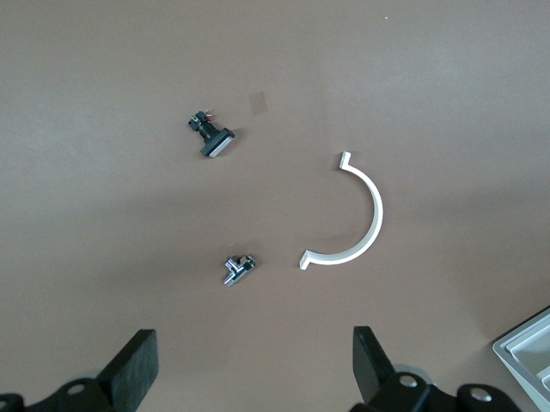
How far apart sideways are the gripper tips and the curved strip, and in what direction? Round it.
0.06 m right.
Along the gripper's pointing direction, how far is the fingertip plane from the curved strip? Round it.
0.36 m.
